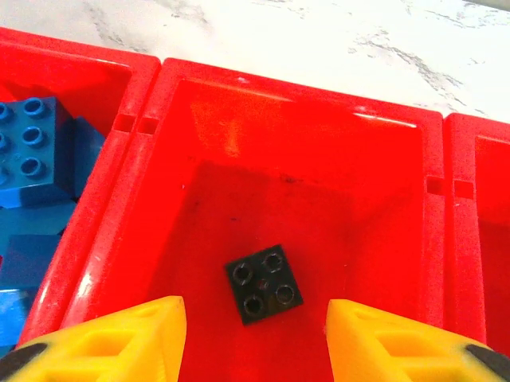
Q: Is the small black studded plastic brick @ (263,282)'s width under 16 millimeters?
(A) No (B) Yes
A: (A)
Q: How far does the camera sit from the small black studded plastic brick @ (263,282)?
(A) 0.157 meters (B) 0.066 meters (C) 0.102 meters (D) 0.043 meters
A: (A)
